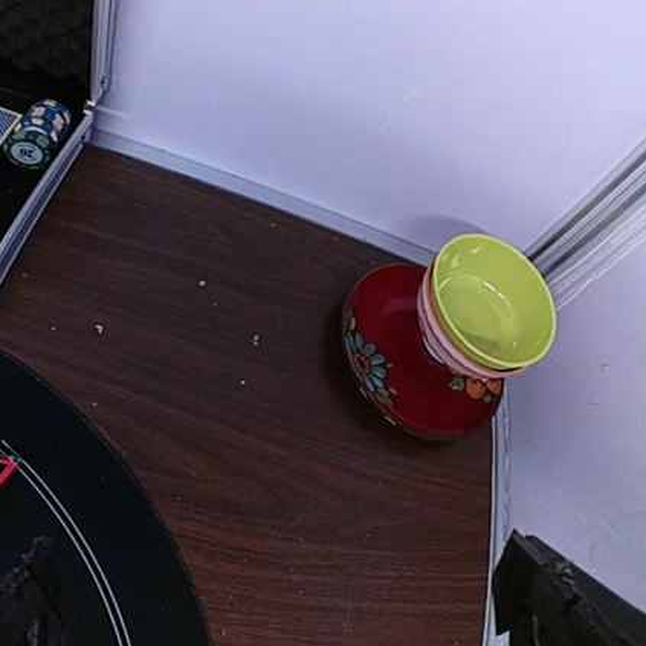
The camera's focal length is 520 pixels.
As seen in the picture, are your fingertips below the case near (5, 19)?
yes
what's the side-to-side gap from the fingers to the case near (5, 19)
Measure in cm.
21.8 left
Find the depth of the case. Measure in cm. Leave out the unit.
33.1
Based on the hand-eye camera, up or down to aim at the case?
up
